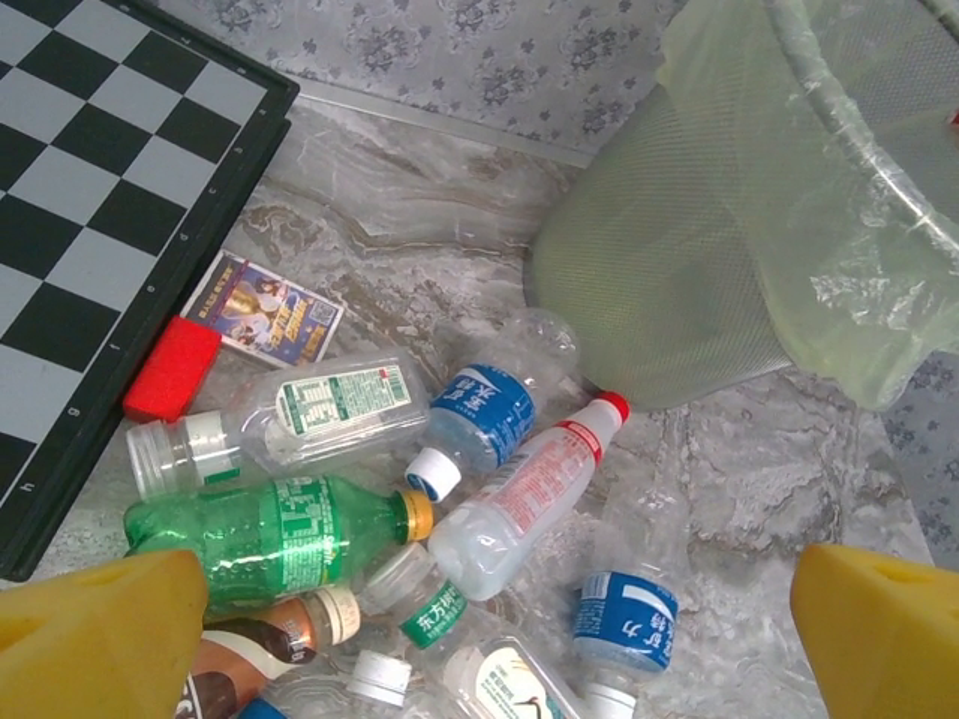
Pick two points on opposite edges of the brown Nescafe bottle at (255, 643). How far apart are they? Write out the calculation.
Real size ≈ 3.6 cm
Edge pixels: (238, 617), (277, 676)
Size in pixels = √((277 − 238)² + (676 − 617)²) = 71 px
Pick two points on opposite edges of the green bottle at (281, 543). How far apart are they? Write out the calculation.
Real size ≈ 5.8 cm
Edge pixels: (272, 481), (289, 592)
Size in pixels = √((289 − 272)² + (592 − 481)²) = 112 px
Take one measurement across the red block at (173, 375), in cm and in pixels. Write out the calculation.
Real size ≈ 3.2 cm
Edge pixels: (146, 359), (198, 390)
Size in pixels = √((198 − 146)² + (390 − 359)²) = 61 px
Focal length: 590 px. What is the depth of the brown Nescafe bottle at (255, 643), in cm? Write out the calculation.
Depth = focal length × real size / size in pixels = 590 × 3.6 / 71 = 29.9 cm
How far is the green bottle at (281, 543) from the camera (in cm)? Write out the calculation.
Depth = focal length × real size / size in pixels = 590 × 5.8 / 112 = 30.6 cm
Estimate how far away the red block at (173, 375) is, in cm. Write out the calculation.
Depth = focal length × real size / size in pixels = 590 × 3.2 / 61 = 31.0 cm
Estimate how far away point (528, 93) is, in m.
0.56
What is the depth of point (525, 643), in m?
0.34
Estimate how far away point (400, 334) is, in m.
0.44
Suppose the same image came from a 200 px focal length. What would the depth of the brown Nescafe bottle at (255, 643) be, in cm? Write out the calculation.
Depth = focal length × real size / size in pixels = 200 × 3.6 / 71 = 10.1 cm
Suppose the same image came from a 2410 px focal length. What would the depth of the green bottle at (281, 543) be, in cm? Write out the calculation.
Depth = focal length × real size / size in pixels = 2410 × 5.8 / 112 = 124.8 cm
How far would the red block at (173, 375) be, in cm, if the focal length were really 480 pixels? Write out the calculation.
Depth = focal length × real size / size in pixels = 480 × 3.2 / 61 = 25.2 cm
